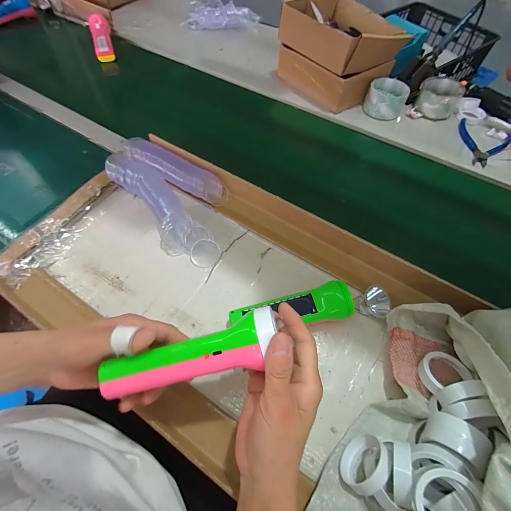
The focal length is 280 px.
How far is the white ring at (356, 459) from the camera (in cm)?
28.9
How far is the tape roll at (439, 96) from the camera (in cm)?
63.5
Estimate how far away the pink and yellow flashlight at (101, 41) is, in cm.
75.6
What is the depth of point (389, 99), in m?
0.607
